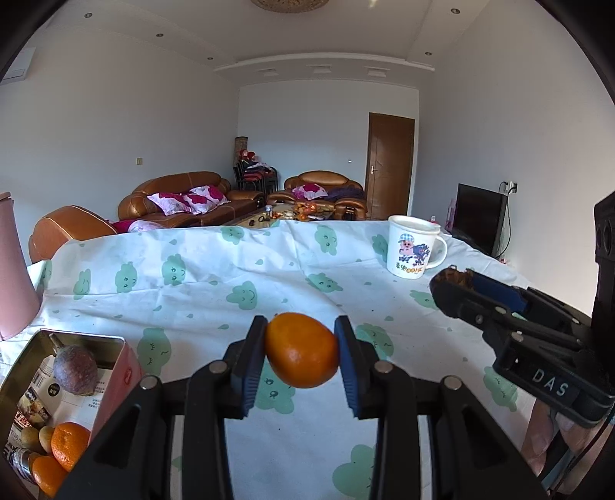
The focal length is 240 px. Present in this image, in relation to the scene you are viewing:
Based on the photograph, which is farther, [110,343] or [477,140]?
[477,140]

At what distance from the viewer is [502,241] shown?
1.177 metres

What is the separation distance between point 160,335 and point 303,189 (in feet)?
11.766

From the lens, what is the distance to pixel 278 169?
4334mm

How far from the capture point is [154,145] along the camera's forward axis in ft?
7.670

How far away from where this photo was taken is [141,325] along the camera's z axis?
0.235 meters

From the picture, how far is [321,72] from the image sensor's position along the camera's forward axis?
10.476 ft

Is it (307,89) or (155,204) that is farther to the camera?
(307,89)

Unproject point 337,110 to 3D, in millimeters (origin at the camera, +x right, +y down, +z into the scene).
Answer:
(682, -2863, 3707)

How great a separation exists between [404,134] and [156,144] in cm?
409.9

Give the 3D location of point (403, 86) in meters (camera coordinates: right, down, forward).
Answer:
(1.953, -3.357, 3.204)

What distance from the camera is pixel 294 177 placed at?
411.0 cm

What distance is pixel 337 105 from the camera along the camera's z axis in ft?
12.045

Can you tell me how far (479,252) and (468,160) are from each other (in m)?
2.283

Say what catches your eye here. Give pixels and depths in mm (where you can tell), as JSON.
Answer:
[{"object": "orange mandarin", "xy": [302, 350], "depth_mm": 96}, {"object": "brown fruit", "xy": [452, 277], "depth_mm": 139}, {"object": "purple-brown fruit", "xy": [75, 369]}, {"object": "open pink tin", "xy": [115, 378], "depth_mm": 118}, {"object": "cloud-print tablecloth", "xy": [200, 292], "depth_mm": 324}]

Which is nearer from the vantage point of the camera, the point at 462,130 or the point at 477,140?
the point at 477,140

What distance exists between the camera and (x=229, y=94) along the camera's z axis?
3.580 m

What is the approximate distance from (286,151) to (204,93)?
1.959 metres
